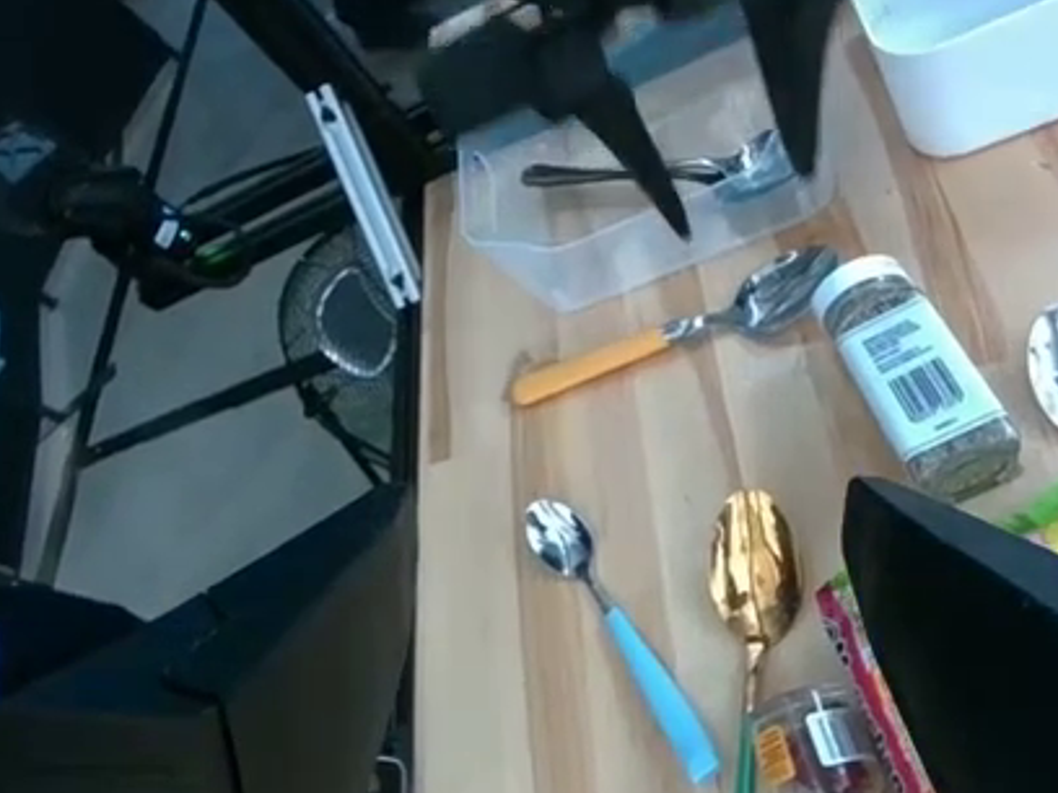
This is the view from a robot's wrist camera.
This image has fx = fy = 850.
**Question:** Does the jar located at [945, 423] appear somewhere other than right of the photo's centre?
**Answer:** No.

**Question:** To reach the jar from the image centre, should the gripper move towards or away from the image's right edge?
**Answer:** Towards.

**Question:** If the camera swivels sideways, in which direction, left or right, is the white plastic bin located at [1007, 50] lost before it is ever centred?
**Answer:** Left.

